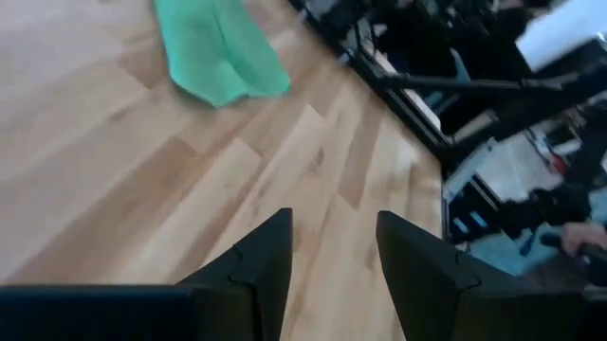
How far from the camera would you say point (50, 72) is? Give it in centimeters. 23.3 cm
Quick one: point (359, 181) or point (226, 247), which is farther out from the camera? point (359, 181)
How long would a straight line from point (226, 247) to point (165, 143) be? Give it in centimeters. 10.6 cm
What's the depth of point (233, 173) in this frame? Give it in centimeters. 30.3 cm
For point (394, 118) and point (165, 143), whose distance to the camera is larger? point (394, 118)
What is the depth value of point (296, 315)? Give it in centimeters. 27.6 cm
